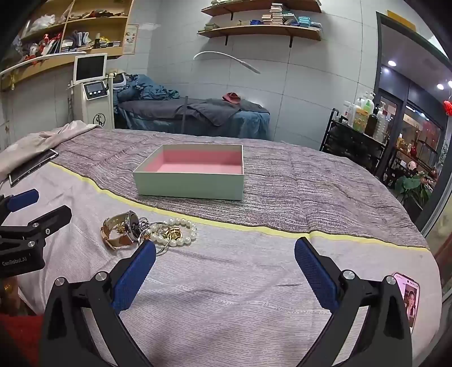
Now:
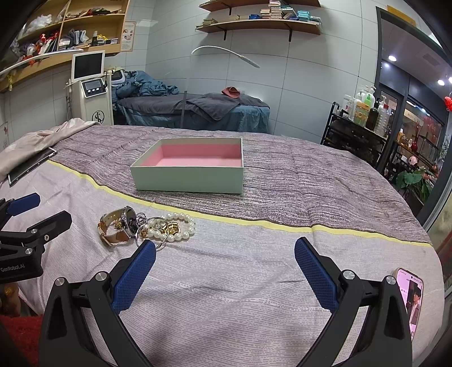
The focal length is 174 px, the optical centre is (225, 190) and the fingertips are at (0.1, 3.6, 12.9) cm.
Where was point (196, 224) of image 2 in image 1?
[197, 229]
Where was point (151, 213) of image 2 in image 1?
[154, 218]
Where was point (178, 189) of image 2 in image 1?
[179, 195]
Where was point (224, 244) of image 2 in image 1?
[225, 249]
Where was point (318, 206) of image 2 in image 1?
[316, 213]
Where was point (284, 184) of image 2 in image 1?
[283, 191]
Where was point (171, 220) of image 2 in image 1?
[173, 225]
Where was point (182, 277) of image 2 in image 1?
[184, 280]
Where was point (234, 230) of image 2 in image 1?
[234, 236]
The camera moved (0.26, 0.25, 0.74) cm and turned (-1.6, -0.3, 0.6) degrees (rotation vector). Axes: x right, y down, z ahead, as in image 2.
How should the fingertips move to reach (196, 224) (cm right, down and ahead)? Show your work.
Same point in image 1: (197, 229)
Lens distortion: small
Without the rotation = (197, 229) rotated by (1.6, 0.3, -0.6) degrees = (198, 224)
Shift in x = 198 - 196 = 2 px, too small to triangulate
Estimated depth ≈ 22.8 cm
Right of the camera ≈ -4.0 cm
Down from the camera ≈ 4.6 cm
Offset = (right, down, depth) - fingertips = (-4.0, 4.6, 22.8) - (0.1, 3.6, 12.9) = (-4.1, 1.0, 9.9) cm
Between the fingers? no
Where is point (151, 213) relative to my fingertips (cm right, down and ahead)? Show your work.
Same point in image 1: (154, 218)
Lens distortion: small
Without the rotation = (154, 218) rotated by (1.6, 0.3, -0.6) degrees = (156, 214)
Shift in x = 156 - 151 = 5 px, too small to triangulate
Estimated depth ≈ 24.3 cm
Right of the camera ≈ -11.2 cm
Down from the camera ≈ 3.6 cm
Offset = (right, down, depth) - fingertips = (-11.2, 3.6, 24.3) - (0.1, 3.6, 12.9) = (-11.3, 0.0, 11.4) cm
Between the fingers? no
